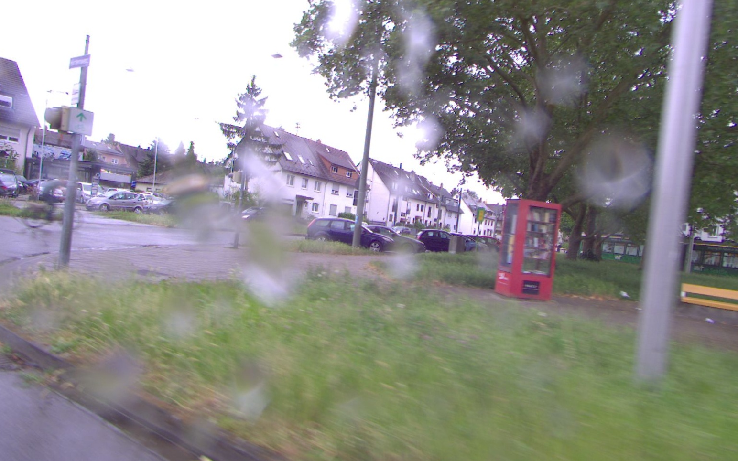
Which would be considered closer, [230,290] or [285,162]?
[230,290]

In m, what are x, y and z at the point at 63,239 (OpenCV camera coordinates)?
(-8.92, 0.24, 13.80)

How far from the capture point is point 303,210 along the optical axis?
204 feet

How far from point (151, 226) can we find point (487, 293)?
1726 centimetres

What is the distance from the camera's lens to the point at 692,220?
12.4 ft

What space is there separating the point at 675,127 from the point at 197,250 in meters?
14.6

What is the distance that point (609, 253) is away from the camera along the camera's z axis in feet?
170

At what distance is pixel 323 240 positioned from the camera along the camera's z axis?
75.1 ft

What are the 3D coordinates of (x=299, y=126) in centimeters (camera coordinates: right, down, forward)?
(-1012, -1451, 6867)

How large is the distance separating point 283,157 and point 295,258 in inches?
1482

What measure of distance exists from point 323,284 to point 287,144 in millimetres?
56864

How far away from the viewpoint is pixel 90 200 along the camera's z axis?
32.3m

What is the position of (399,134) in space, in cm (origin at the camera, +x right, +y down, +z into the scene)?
(105, -325, 1653)

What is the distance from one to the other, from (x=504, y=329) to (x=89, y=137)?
24.9ft

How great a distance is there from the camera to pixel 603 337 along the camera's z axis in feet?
17.4

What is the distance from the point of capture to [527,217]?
35.0 ft

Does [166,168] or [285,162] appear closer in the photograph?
[285,162]

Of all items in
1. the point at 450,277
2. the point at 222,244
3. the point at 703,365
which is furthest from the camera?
the point at 222,244

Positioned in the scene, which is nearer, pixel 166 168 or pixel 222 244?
pixel 222 244

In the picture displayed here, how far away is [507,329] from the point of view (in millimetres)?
5682

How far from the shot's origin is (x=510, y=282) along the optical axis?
35.0 ft

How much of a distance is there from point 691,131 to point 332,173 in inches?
2550

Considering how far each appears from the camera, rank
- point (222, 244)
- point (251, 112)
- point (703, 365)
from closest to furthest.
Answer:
1. point (703, 365)
2. point (222, 244)
3. point (251, 112)
